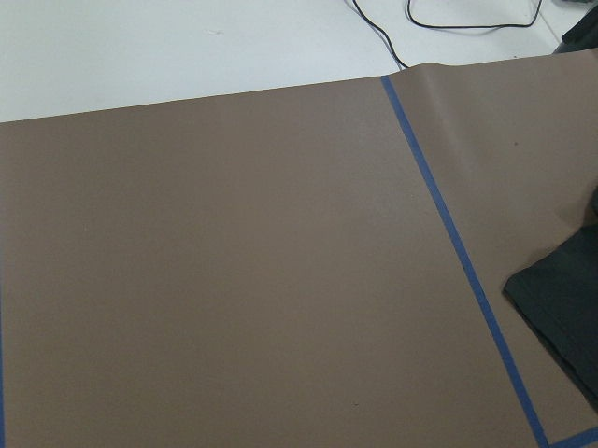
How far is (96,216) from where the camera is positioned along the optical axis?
1.252 ft

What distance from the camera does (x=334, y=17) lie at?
67.2 centimetres

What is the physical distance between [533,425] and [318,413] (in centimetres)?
18.3

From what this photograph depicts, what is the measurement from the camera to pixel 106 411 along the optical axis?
1.059 feet

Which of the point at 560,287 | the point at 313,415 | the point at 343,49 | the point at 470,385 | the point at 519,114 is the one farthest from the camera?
the point at 343,49

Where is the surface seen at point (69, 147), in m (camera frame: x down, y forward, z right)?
(-0.074, 0.405, -0.214)

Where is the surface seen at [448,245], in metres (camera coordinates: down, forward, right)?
(0.018, 0.419, 0.143)

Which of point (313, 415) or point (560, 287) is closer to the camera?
point (313, 415)

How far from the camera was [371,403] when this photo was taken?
351 millimetres

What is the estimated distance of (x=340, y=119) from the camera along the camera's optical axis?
0.461 metres

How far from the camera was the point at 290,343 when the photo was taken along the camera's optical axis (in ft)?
1.184

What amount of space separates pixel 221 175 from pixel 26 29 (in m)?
0.393

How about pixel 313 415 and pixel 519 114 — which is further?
pixel 519 114

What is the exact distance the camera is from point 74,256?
365mm

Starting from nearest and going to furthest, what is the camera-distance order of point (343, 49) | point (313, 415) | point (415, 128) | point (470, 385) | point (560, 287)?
point (313, 415), point (470, 385), point (560, 287), point (415, 128), point (343, 49)

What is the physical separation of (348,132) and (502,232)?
0.185 m

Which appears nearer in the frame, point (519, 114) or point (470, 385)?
point (470, 385)

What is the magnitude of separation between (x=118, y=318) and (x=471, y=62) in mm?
626

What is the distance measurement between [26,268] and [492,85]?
520mm

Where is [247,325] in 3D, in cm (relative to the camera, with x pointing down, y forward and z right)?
(8.2, 36.2, -4.4)

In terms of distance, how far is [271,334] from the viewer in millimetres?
362

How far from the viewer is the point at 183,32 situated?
61.3cm

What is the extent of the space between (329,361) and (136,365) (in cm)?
15.3
